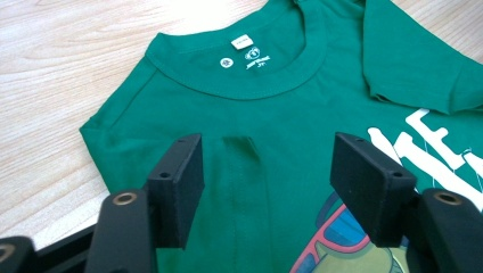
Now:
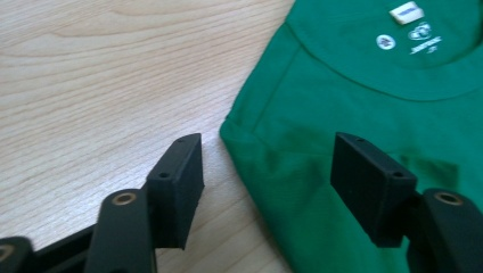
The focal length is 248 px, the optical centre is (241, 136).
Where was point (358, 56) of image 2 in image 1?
[201, 73]
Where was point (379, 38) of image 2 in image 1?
[222, 60]
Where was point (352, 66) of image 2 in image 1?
[196, 80]
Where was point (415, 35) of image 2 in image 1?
[248, 56]
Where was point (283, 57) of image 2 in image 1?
[142, 78]
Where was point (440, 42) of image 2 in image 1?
[269, 59]
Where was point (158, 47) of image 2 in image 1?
[54, 78]
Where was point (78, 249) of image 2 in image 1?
on the gripper
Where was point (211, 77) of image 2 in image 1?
[89, 95]
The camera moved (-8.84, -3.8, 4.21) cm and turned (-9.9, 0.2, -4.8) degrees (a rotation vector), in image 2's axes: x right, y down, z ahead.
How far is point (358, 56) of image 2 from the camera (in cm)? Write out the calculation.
Match in image 1: (201, 73)
Lens distortion: small
Without the rotation = (201, 73) rotated by (9.9, -0.2, 4.8) degrees = (205, 21)
Shift in x = 205 - 358 = -153 px
Pixels from centre = 205 - 241 = -36 px
Depth = (focal length * move right - pixels from centre * move ahead) / shift = (248 * (-8.84) - (-36) * 4.21) / (-153) = (-2192.32 - (-151.56)) / (-153) = -2040.76 / (-153) = 13.3 cm
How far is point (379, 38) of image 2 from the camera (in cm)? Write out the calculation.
Match in image 1: (222, 60)
Lens distortion: small
Without the rotation = (222, 60) rotated by (9.9, -0.2, 4.8) degrees = (228, 8)
Shift in x = 228 - 379 = -151 px
Pixels from centre = 228 - 241 = -13 px
Depth = (focal length * move right - pixels from centre * move ahead) / shift = (248 * (-8.84) - (-13) * 4.21) / (-151) = (-2192.32 - (-54.73)) / (-151) = -2137.59 / (-151) = 14.2 cm
